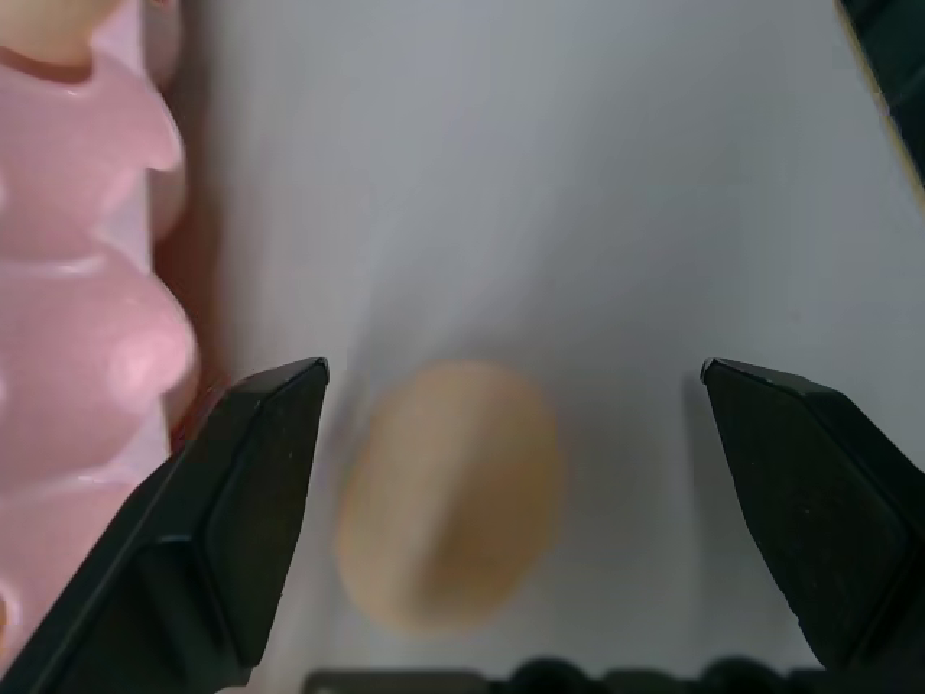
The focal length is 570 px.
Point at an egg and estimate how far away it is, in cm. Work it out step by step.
Position in the image: (448, 493)
Edges: (439, 631), (462, 360)
Apparent size = √((462 − 439)² + (631 − 360)²) = 272 px
Physical size ≈ 5.0 cm
Distance from the camera = focal length × physical size ÷ apparent size = 570 × 5.0 ÷ 272 = 10.5 cm
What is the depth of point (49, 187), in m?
0.13
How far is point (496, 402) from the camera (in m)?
0.11
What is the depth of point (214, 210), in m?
0.14
